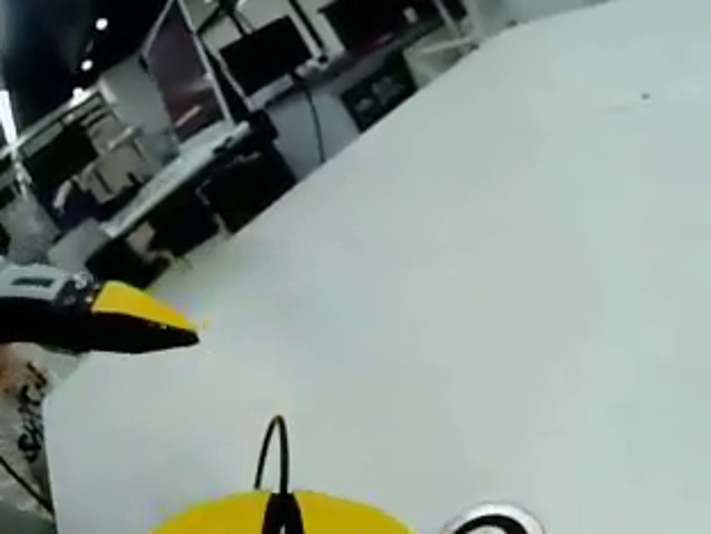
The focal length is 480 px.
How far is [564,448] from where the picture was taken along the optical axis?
0.173 meters

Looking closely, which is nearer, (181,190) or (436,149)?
(436,149)

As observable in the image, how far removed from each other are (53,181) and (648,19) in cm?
360.6

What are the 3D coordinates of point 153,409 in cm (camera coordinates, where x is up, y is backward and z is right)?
(-11.7, -35.1, -15.8)

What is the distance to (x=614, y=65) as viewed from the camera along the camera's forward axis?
48.3 cm

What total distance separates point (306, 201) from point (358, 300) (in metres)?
0.289

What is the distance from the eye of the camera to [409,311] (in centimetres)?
30.7

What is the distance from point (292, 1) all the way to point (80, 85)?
2.457 m

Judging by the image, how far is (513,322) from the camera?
25.1cm

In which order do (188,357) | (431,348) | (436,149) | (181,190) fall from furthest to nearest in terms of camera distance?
(181,190)
(436,149)
(188,357)
(431,348)

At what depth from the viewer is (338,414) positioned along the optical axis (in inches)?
10.10

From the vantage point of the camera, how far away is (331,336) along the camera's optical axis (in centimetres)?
32.5

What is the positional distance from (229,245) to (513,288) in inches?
17.07

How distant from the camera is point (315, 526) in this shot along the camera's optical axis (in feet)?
0.284

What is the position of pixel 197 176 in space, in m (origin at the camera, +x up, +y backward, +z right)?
(0.131, -0.664, -0.228)

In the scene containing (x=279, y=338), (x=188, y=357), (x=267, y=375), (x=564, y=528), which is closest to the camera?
(x=564, y=528)

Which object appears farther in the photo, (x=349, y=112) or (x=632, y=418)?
(x=349, y=112)

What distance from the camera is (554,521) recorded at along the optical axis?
149 mm

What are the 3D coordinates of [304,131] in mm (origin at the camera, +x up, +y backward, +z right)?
(603, -2079, -220)

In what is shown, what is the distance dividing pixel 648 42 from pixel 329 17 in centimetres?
313.0

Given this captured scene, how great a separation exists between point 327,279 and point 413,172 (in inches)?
7.04

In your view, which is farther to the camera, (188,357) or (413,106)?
(413,106)

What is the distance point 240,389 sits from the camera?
12.65 inches
